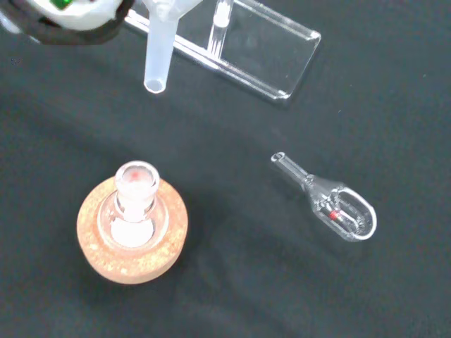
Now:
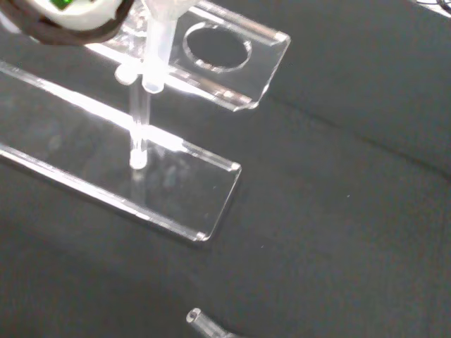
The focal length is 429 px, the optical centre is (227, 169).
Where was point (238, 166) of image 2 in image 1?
[318, 35]
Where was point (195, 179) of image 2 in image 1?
[275, 43]
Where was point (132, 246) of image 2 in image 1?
[217, 96]
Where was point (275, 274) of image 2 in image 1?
[352, 135]
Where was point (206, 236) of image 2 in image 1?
[286, 95]
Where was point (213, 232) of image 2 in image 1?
[292, 92]
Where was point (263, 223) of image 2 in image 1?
[341, 89]
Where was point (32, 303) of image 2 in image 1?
[127, 134]
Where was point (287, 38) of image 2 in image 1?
out of view
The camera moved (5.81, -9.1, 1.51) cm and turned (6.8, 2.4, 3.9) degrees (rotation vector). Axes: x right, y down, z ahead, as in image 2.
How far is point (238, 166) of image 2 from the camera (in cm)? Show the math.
In image 1: (318, 35)
Lens distortion: small
Without the rotation = (318, 35) rotated by (-6.8, -2.4, -3.9) degrees = (290, 85)
Shift in y = 85 - 166 = -81 px
Pixels from centre = 85 - 169 = -84 px
Depth = (focal length * move down - pixels from centre * move ahead) / shift = (429 * (-9.1) - (-84) * 1.51) / (-81) = (-3903.9 - (-126.84)) / (-81) = -3777.06 / (-81) = 46.6 cm
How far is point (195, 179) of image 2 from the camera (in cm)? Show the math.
In image 1: (275, 43)
Lens distortion: small
Without the rotation = (275, 43) rotated by (-6.8, -2.4, -3.9) degrees = (249, 95)
Shift in y = 95 - 179 = -84 px
Pixels from centre = 95 - 169 = -74 px
Depth = (focal length * move down - pixels from centre * move ahead) / shift = (429 * (-9.1) - (-74) * 1.51) / (-84) = (-3903.9 - (-111.74)) / (-84) = -3792.16 / (-84) = 45.1 cm
